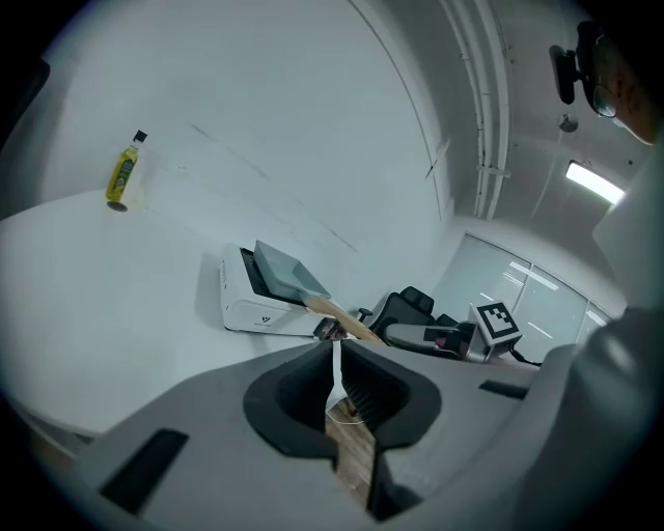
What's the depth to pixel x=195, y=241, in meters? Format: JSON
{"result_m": 0.408}
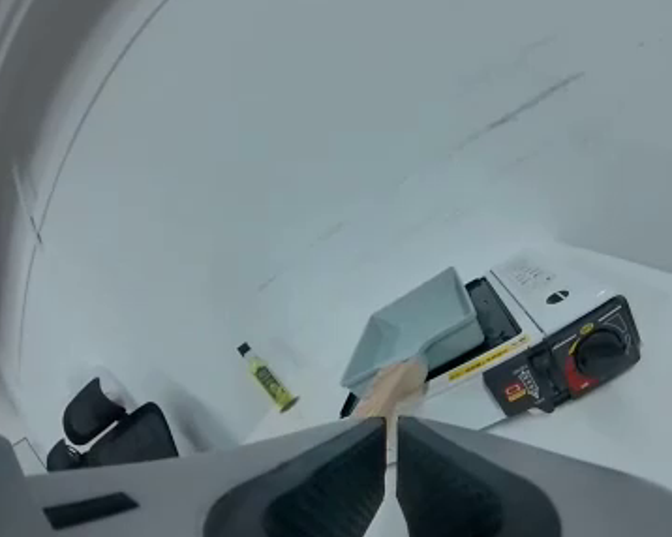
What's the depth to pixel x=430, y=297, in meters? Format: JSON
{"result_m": 0.428}
